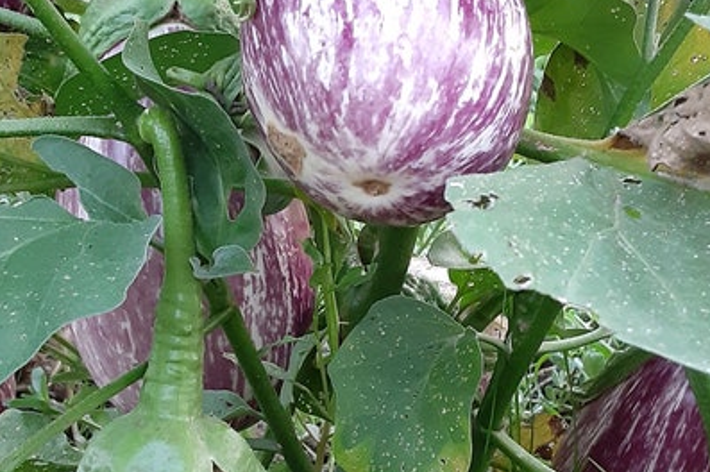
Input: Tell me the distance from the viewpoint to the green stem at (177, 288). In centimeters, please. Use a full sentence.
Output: The distance between the lens and the green stem at (177, 288) is 58.4 centimeters.
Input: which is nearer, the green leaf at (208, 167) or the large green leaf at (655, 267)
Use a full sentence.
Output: Of the green leaf at (208, 167) and the large green leaf at (655, 267), the lower depth value goes to the large green leaf.
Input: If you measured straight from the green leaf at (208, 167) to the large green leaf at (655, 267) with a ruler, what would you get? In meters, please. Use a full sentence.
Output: The estimated distance from the large green leaf at (655, 267) to the green leaf at (208, 167) is 0.169 meters.
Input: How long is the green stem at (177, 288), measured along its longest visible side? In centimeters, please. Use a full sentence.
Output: The length of the green stem at (177, 288) is about 10.5 centimeters.
